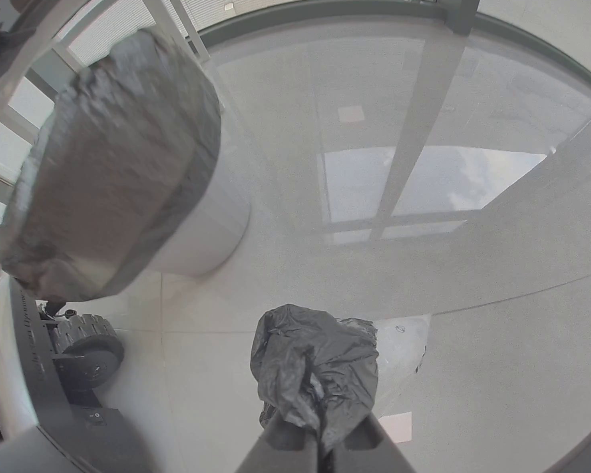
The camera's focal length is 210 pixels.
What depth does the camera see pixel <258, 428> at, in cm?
20.7cm
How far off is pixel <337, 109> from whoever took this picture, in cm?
34.3cm
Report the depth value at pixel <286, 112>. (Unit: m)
0.366m
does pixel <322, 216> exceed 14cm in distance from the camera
yes
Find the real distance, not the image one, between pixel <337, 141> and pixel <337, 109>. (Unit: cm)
8.3cm
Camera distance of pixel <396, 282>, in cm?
23.0cm
